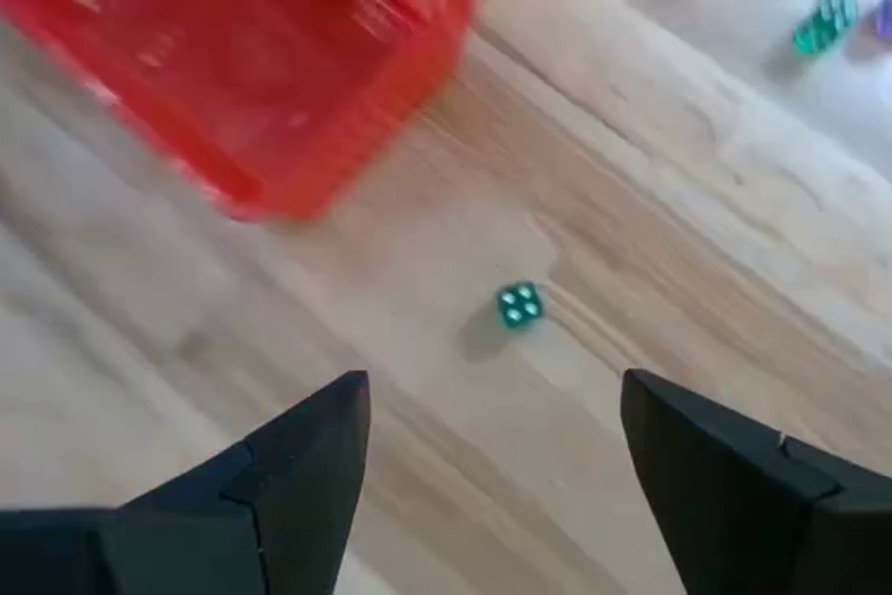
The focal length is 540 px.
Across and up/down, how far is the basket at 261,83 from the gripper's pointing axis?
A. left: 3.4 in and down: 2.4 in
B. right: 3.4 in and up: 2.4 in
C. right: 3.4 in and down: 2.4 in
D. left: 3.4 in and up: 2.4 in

D

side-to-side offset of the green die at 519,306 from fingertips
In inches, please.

right: 0.4 in

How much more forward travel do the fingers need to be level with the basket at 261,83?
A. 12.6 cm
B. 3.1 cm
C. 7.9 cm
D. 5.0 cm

A

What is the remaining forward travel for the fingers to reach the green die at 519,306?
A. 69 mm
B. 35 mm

A

